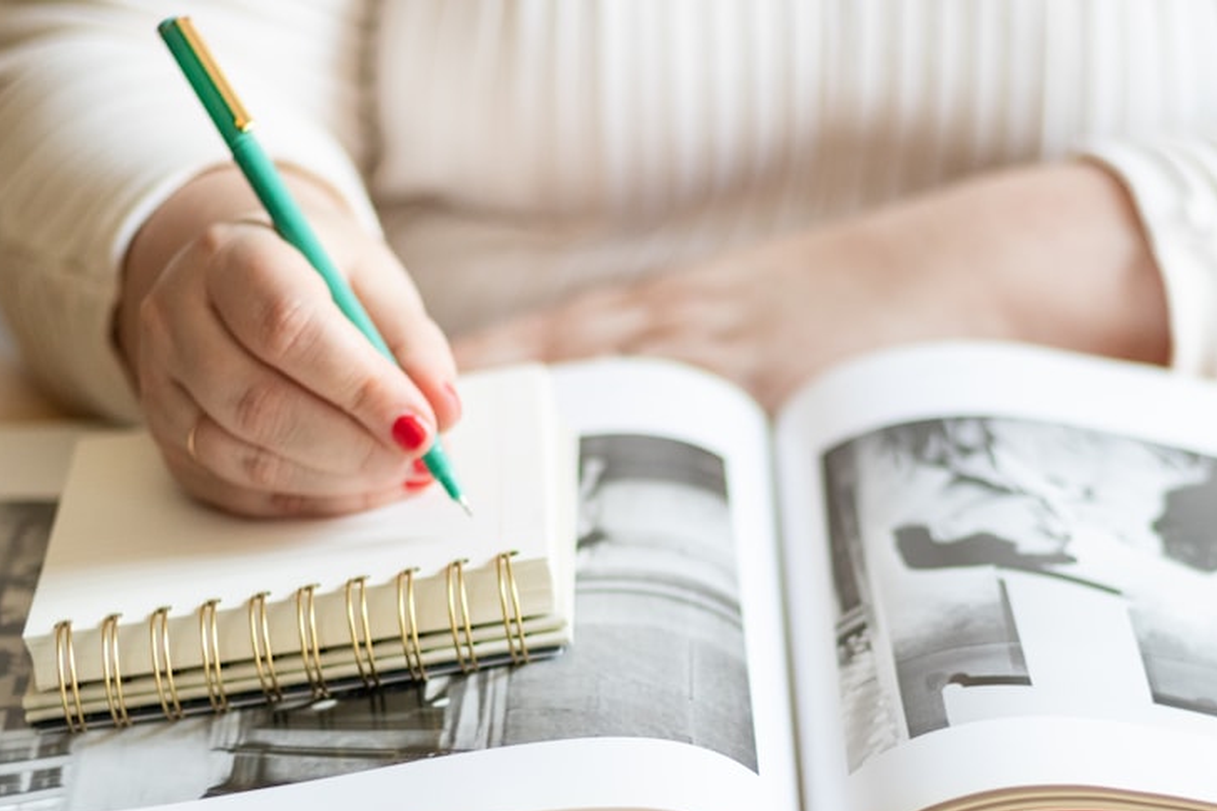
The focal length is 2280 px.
Measure the green pen at pixel (280, 199) to the spiral notebook at pixel (301, 582), straight line. Roughly is fine. About 8 centimeters.
